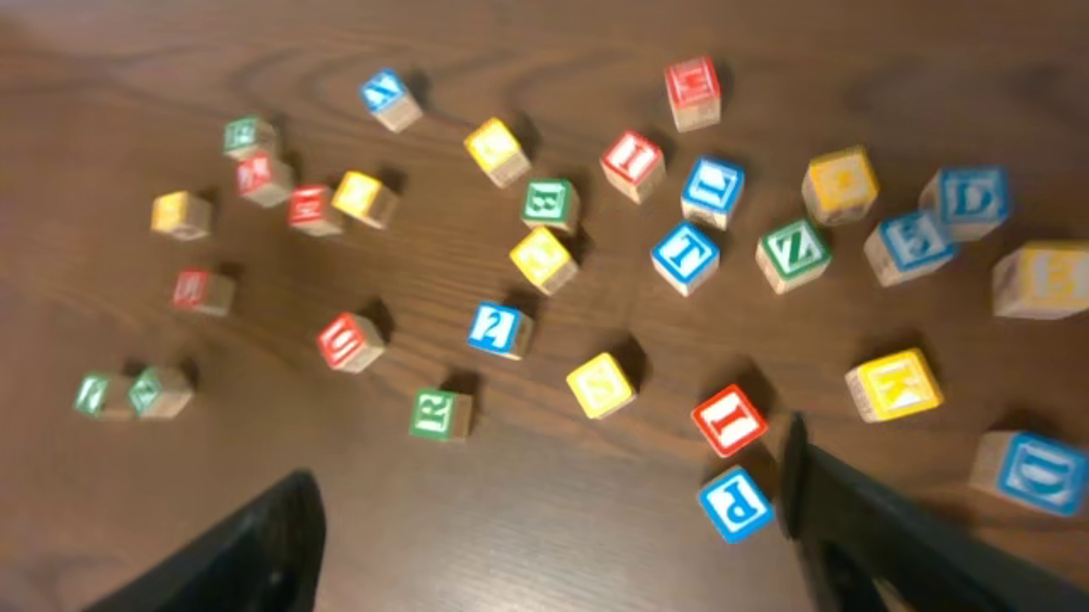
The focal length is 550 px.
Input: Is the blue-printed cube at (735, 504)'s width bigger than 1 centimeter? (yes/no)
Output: yes
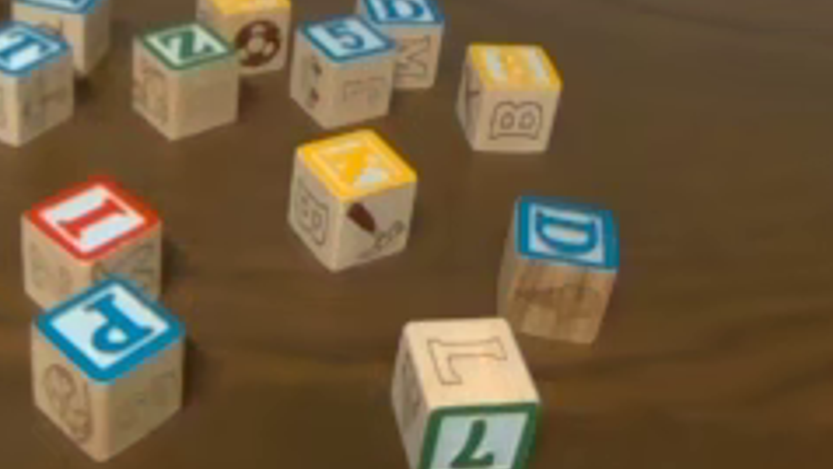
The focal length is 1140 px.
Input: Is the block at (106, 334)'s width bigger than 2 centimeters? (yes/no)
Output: yes
